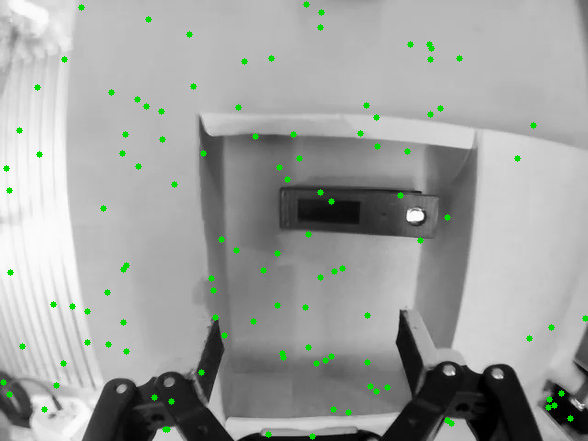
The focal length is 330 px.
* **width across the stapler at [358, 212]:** 4 centimetres
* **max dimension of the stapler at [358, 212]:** 13 centimetres
